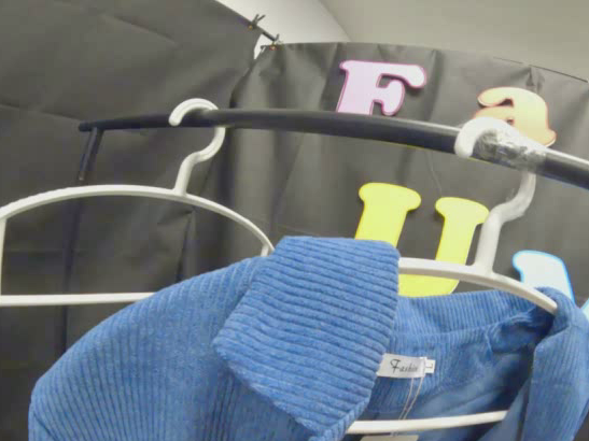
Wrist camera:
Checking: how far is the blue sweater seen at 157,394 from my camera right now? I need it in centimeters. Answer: 13.3
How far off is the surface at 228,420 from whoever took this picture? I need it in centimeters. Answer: 13.5
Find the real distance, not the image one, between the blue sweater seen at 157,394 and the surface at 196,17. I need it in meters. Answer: 1.404
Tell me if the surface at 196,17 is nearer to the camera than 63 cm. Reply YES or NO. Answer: NO
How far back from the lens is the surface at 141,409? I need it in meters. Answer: 0.129
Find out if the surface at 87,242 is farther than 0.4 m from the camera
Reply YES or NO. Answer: YES
